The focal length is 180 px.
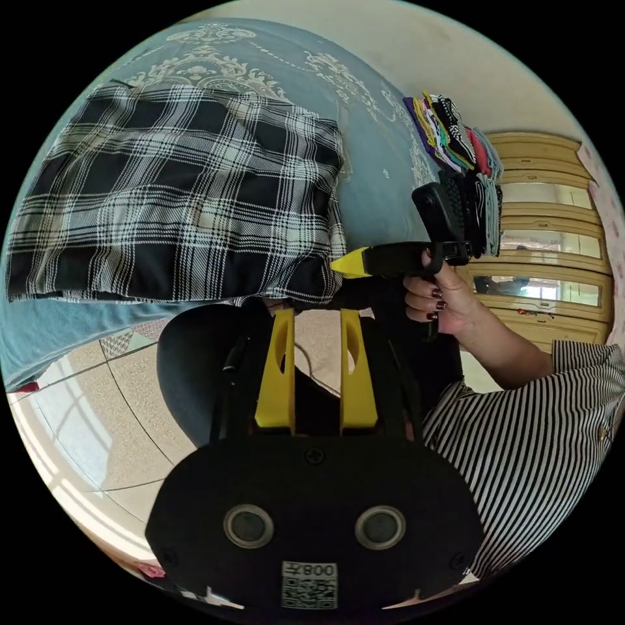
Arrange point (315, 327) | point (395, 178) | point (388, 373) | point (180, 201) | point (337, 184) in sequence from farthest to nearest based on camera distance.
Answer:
point (315, 327) > point (395, 178) > point (337, 184) > point (180, 201) > point (388, 373)

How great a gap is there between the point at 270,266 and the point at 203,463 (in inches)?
6.73

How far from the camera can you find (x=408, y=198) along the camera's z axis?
43.6cm

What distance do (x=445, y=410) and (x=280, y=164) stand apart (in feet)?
1.52

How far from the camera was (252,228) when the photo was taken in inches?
6.33

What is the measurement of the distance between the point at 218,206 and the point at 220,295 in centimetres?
8.6

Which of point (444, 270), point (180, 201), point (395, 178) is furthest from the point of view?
point (395, 178)

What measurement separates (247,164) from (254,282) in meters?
0.14

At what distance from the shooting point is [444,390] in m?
0.31

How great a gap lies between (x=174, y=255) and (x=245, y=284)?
7.3cm

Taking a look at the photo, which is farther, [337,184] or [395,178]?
[395,178]

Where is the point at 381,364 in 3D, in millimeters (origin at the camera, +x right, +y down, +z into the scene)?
(32, 22, 84)

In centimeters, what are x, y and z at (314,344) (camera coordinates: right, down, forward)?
(-1.2, 15.9, 114.8)

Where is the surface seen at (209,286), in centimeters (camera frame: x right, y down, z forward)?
(-9.8, -3.0, 14.9)

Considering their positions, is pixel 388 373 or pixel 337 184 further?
pixel 337 184

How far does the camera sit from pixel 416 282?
0.19 meters

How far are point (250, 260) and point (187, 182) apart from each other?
103 millimetres

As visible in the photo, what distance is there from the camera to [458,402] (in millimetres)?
265

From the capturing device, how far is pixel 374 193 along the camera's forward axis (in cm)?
33.0

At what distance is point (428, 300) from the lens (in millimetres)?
189

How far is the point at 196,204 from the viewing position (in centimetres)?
12.6

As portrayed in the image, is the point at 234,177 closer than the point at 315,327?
Yes

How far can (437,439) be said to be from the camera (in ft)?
0.74
